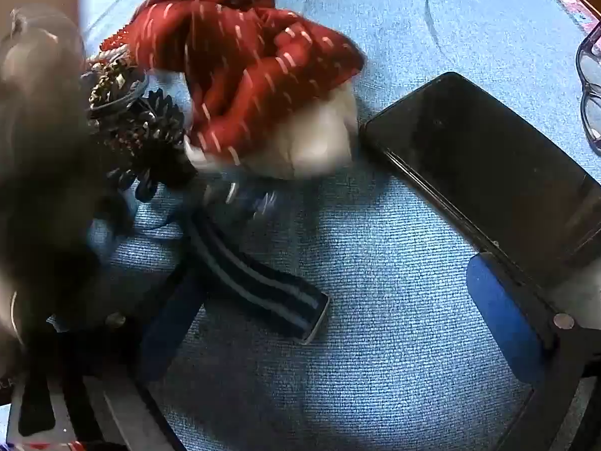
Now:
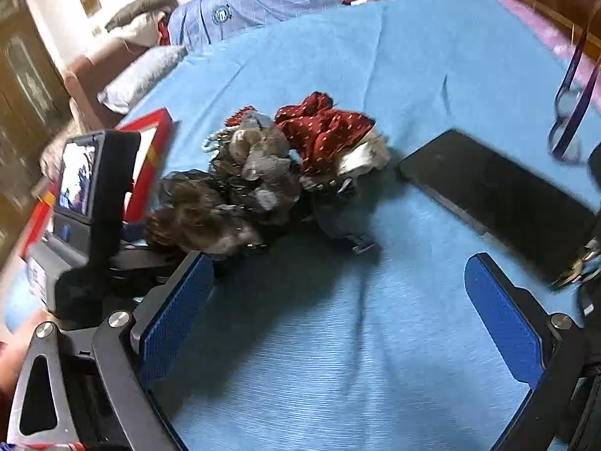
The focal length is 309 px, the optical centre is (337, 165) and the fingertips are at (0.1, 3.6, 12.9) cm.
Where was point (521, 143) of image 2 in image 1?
[549, 114]
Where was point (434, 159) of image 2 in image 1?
[427, 127]
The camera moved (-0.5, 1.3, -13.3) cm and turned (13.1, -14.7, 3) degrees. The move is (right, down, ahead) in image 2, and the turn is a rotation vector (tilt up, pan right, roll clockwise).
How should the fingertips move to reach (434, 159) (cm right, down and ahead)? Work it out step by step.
In image 1: (427, 127)
Lens distortion: small
With the camera's turn undone = (427, 127) rotated by (-13.1, 14.7, -3) degrees = (521, 191)
Shift in x = 521 - 434 = 87 px
Pixels from centre = 521 - 337 = 184 px
Depth = (focal length × move right - pixels from centre × move ahead) / shift = (309 × (-0.5) - 184 × (-13.3)) / 87 = (-154.5 - (-2447.2)) / 87 = 2292.7 / 87 = 26.4 cm
Right of the camera ≈ 8.5 cm
Down from the camera ≈ -0.5 cm
From the fingertips = (right, down, depth) - fingertips = (8.5, -0.5, 26.4) - (0.1, 3.6, 12.9) = (8.4, -4.1, 13.5) cm
Between the fingers? no
